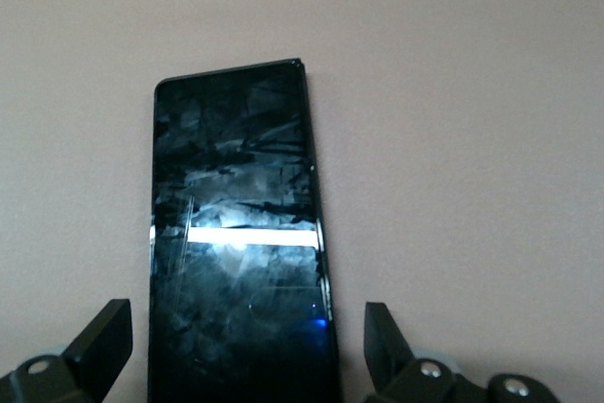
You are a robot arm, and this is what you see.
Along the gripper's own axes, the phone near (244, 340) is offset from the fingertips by 0.2cm to the left, 0.4cm down and 1.5cm back.
